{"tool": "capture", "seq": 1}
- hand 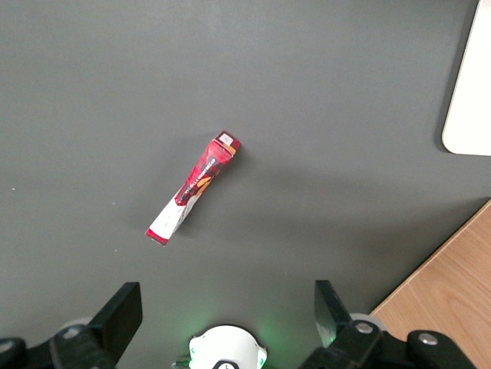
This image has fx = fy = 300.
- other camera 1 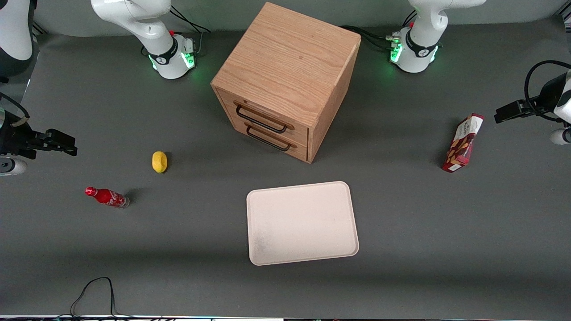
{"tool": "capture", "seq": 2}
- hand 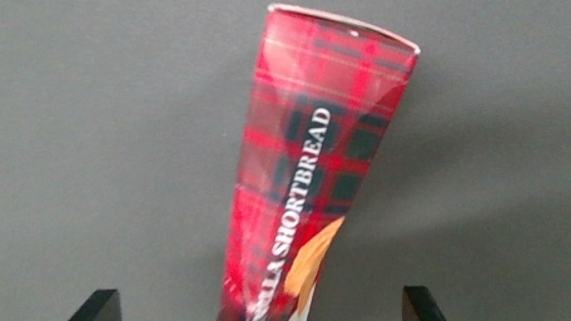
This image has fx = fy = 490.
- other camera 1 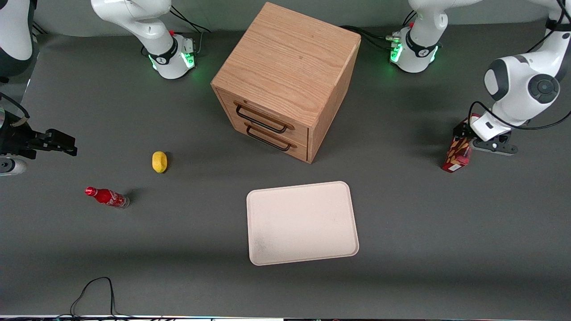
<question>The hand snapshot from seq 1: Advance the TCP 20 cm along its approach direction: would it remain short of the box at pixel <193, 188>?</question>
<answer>Yep.</answer>
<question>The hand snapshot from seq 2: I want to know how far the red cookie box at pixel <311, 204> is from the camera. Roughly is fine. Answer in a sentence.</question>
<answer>The distance between the lens and the red cookie box at pixel <311, 204> is 13 cm.</answer>
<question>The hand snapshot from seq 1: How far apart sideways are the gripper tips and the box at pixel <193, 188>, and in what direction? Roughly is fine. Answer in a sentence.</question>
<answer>The left/right gap between the gripper fingers and the box at pixel <193, 188> measures 7 cm left.</answer>
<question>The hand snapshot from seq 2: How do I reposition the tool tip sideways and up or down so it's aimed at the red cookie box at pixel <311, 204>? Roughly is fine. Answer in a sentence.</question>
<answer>The in-plane displacement between the gripper axis and the red cookie box at pixel <311, 204> amounts to 2 cm right and 4 cm up.</answer>
